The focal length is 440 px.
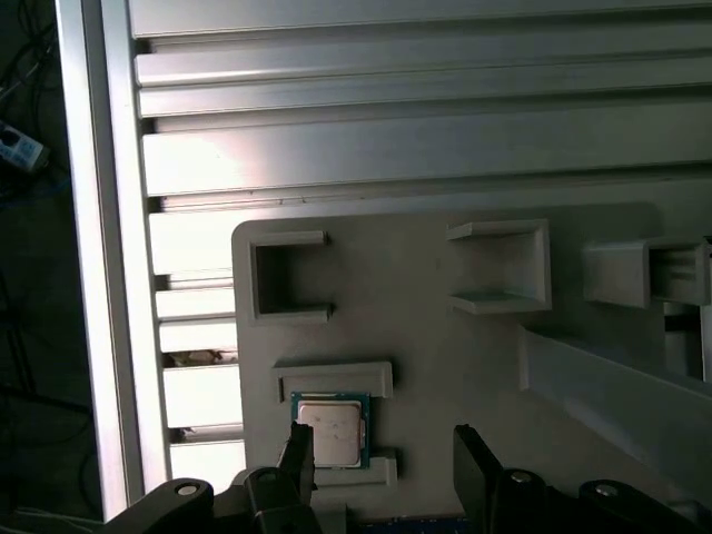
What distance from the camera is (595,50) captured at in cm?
22.4

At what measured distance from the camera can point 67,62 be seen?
21.7cm

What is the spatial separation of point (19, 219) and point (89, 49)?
106.0 centimetres

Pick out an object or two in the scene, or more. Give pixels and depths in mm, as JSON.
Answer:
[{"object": "cpu", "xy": [330, 432], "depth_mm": 208}, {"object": "grey fixture plate", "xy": [423, 334], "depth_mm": 221}]

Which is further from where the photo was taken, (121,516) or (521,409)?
(521,409)

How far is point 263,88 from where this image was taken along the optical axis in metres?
0.221

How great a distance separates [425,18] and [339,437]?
0.212m

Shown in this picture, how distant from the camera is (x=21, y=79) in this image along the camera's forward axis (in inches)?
40.45

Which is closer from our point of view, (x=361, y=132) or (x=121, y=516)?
(x=121, y=516)

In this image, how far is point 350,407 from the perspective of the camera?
208mm

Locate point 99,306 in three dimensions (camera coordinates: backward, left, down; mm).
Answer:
(-221, 130, 17)

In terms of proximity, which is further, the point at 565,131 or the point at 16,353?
the point at 16,353

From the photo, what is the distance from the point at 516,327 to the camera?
22.3cm

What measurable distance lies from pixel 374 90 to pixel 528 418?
0.186 metres

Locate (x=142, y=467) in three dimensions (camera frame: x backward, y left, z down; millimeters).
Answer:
(-228, 112, 102)

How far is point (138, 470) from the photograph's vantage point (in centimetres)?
22.8

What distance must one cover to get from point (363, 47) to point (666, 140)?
0.164 m

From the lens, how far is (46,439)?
3.468ft
